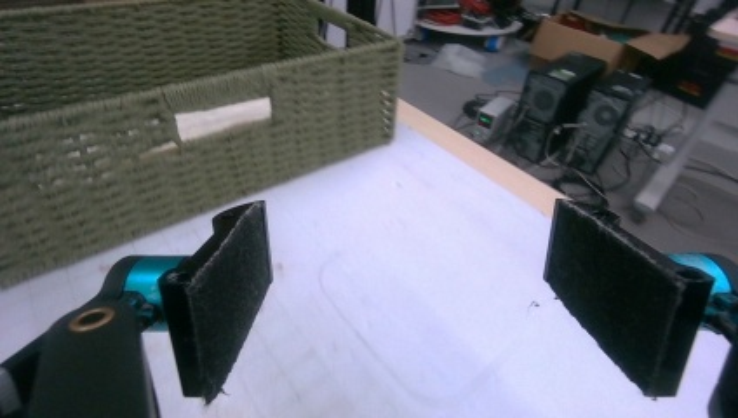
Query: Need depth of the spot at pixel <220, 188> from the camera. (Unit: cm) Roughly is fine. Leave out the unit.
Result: 35
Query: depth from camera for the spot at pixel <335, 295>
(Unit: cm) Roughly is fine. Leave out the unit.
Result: 29
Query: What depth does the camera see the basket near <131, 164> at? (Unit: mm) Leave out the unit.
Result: 291
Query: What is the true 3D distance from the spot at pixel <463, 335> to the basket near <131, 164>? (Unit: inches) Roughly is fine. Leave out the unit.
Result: 11
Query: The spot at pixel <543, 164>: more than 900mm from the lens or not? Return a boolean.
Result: true
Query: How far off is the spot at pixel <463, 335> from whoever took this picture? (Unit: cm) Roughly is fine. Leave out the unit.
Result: 28
